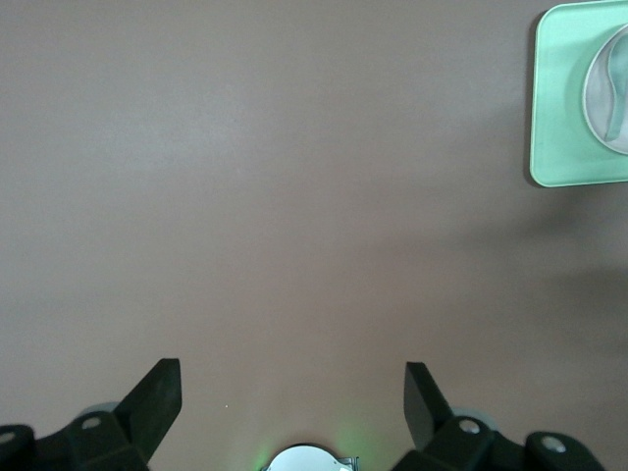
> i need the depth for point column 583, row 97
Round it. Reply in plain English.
Approximately 58 centimetres.
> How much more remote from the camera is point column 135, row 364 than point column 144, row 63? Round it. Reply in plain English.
Depth difference is 10 centimetres.
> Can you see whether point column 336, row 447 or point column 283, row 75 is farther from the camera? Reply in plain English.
My answer is point column 336, row 447.
